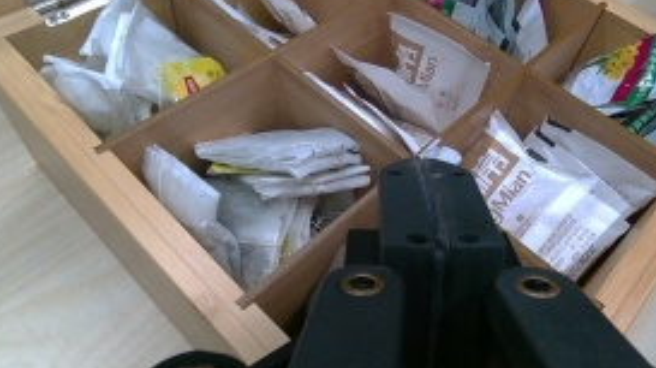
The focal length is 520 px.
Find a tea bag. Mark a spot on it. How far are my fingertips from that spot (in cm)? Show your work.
Where the fingertips would meet: at (421, 212), depth ≈ 11.4 cm
Tea bag: at (181, 188), depth ≈ 16.0 cm
Forward = object depth - fingertip depth = 16.0 - 11.4 = 4.6 cm
Right of the fingertips ≈ -7.0 cm
Down from the fingertips ≈ -0.4 cm
Straight-line distance = √(forward² + right² + down²) = √(4.6² + (-7.0)² + (-0.4)²) = 8.4 cm
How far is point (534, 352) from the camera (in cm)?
6.2
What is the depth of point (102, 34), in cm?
19.3
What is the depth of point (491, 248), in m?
0.083
